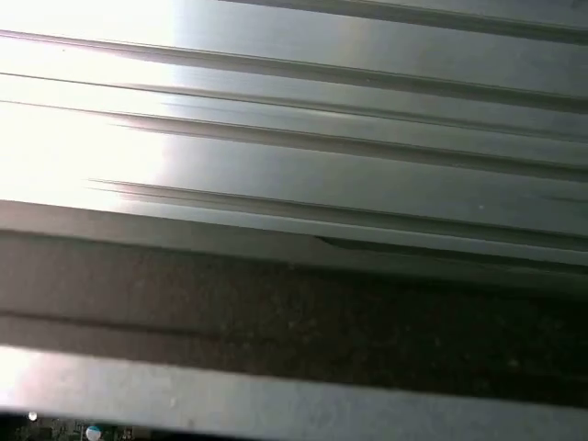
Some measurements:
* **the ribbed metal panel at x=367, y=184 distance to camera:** 8.7 inches
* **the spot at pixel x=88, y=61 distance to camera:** 8.3 inches
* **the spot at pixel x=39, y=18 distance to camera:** 8.2 inches
